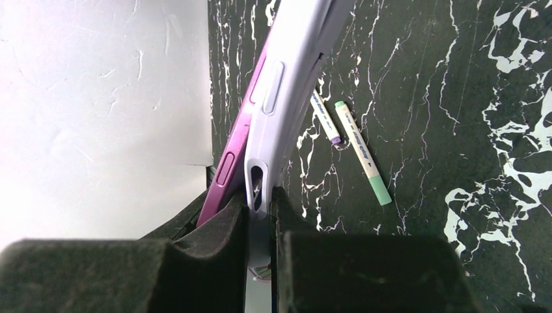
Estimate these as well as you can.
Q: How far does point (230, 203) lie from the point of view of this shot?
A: 115 mm
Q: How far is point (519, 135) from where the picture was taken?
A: 192 mm
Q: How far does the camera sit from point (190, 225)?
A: 122 mm
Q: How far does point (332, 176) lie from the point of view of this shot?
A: 359 mm
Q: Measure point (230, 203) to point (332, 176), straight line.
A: 260 mm
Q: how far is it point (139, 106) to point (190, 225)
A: 581 mm
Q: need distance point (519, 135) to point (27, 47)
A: 697 mm
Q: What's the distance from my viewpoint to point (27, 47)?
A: 490 mm
